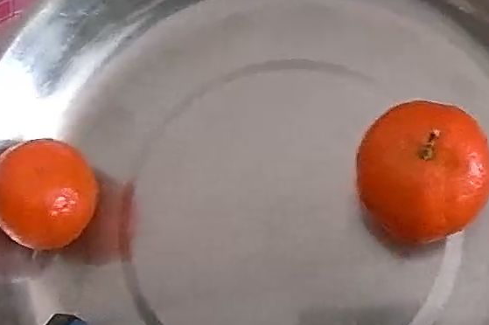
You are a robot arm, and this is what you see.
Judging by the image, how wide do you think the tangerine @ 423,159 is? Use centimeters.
3.9
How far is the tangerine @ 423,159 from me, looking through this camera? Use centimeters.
14.0
